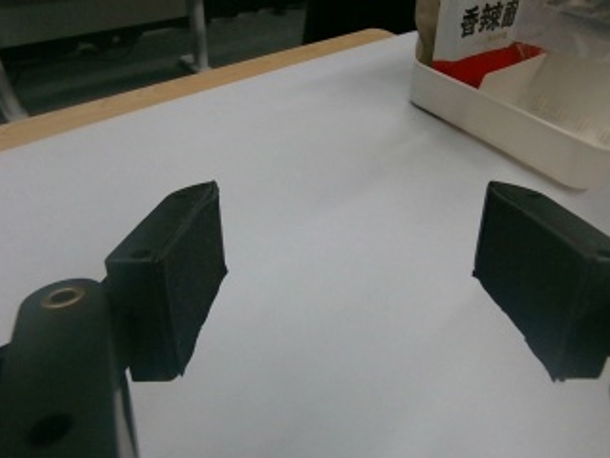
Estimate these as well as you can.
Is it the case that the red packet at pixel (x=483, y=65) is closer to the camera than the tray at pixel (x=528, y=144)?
no
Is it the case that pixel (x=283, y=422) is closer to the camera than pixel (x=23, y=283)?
yes
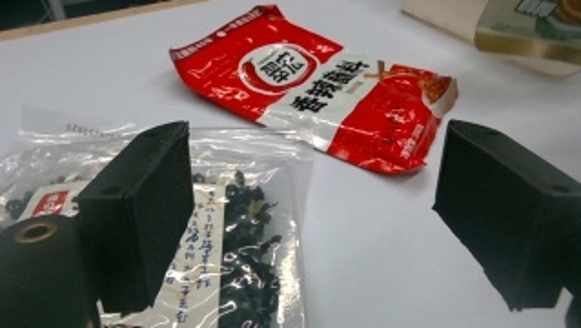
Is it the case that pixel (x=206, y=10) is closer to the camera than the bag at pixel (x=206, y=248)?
no
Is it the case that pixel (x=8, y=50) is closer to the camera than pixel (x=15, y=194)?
no
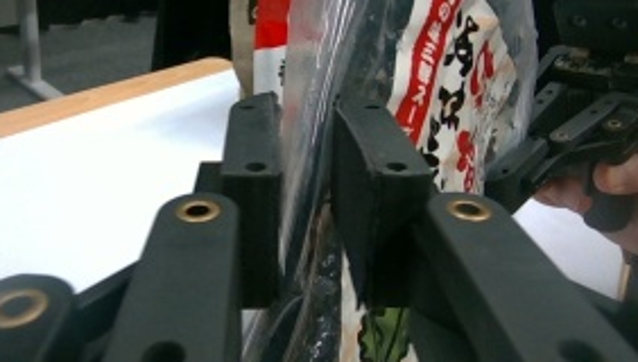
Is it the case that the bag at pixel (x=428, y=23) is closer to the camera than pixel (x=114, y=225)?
yes
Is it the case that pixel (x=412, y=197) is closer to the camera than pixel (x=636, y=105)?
yes
